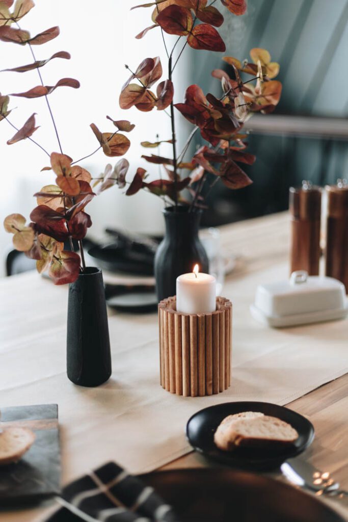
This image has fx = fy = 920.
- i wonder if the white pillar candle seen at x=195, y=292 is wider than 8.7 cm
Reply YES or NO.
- NO
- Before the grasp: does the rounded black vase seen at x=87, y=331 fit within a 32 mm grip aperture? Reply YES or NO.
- NO
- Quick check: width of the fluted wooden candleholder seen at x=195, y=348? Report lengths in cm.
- roughly 10.4 cm
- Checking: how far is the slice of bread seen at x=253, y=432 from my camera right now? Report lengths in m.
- roughly 1.181 m
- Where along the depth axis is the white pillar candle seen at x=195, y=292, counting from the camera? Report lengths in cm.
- roughly 133.0 cm
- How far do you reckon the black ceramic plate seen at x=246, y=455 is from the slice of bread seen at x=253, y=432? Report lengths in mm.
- roughly 31 mm
